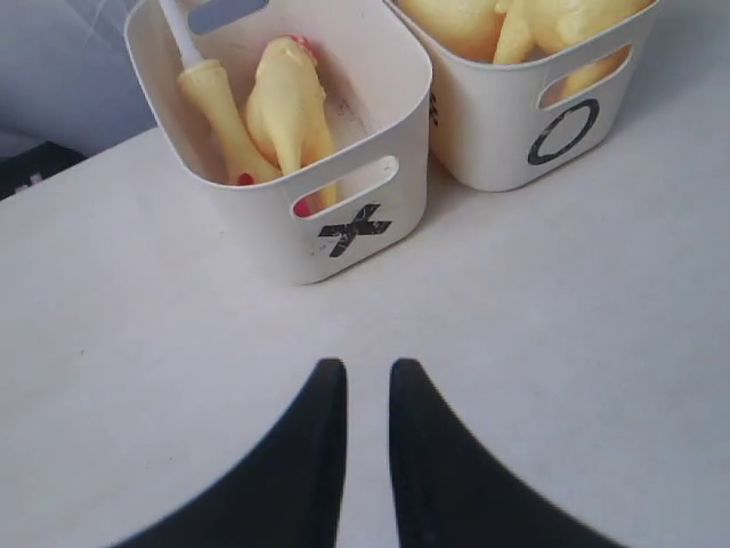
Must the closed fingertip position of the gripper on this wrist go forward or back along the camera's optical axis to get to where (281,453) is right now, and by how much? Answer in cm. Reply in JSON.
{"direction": "back", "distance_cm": 4.0}

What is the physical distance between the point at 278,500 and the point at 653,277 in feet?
1.406

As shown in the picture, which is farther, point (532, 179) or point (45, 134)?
point (45, 134)

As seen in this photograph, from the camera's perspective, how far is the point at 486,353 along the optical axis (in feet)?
1.358

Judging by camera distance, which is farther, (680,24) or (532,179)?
(680,24)

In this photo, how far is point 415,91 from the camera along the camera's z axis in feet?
1.317

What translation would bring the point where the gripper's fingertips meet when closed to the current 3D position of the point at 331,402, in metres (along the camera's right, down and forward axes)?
(-0.007, -0.006, -0.024)

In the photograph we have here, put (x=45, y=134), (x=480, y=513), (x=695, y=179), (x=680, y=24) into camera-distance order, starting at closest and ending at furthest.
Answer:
(x=480, y=513) < (x=695, y=179) < (x=680, y=24) < (x=45, y=134)

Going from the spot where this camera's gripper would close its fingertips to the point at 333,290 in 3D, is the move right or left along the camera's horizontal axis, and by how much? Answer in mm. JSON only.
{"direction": "left", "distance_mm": 26}

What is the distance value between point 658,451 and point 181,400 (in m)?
0.332

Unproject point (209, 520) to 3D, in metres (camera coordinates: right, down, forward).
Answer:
(-0.017, 0.030, 0.063)

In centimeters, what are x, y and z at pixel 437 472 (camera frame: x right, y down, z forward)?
(1.0, 3.0, 7.6)

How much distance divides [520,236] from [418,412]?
39.2cm

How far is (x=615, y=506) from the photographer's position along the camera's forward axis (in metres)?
0.351

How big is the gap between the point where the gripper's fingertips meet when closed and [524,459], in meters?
0.293

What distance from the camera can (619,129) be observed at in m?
0.512

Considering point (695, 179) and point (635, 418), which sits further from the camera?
point (695, 179)

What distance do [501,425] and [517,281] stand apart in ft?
0.373

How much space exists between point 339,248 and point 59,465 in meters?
0.256

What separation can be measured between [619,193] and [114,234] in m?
0.448

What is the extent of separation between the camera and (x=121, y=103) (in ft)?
2.467

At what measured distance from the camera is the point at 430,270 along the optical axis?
458mm

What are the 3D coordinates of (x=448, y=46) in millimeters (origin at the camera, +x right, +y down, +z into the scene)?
(70, -165, 462)

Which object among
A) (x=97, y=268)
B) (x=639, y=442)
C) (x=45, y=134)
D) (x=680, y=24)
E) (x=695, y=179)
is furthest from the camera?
(x=45, y=134)

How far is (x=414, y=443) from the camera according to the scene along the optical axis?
0.084 metres

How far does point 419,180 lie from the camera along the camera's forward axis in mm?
419

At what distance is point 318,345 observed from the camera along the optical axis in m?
0.435
